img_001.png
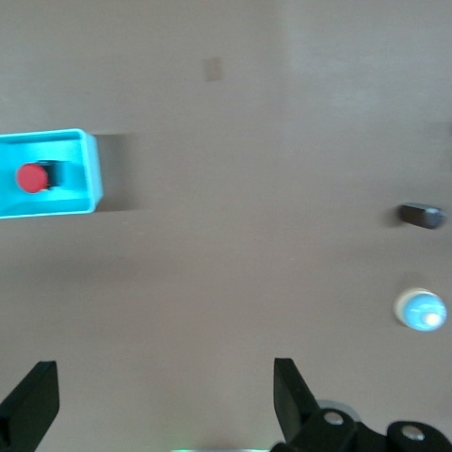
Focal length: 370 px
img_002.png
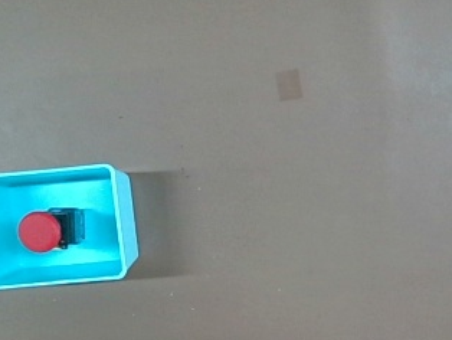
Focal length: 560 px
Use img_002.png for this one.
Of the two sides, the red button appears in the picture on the left.
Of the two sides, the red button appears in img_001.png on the left.
